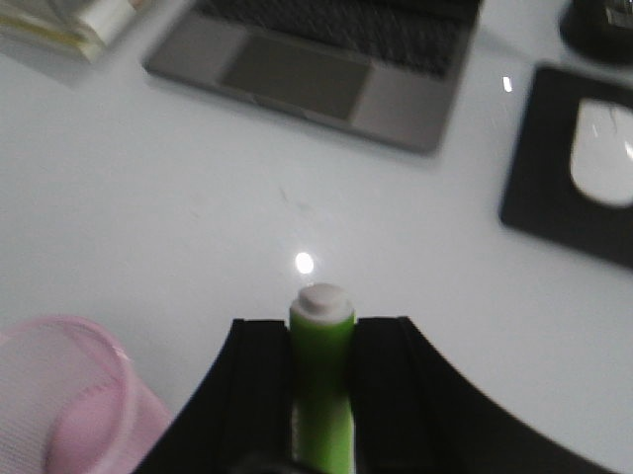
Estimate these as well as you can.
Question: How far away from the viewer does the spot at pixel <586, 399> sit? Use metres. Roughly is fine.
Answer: I'd say 0.33 m.

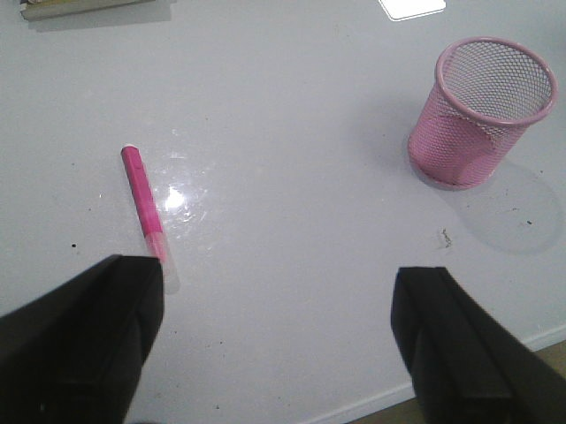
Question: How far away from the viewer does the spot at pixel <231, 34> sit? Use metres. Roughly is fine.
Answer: I'd say 0.49 m.

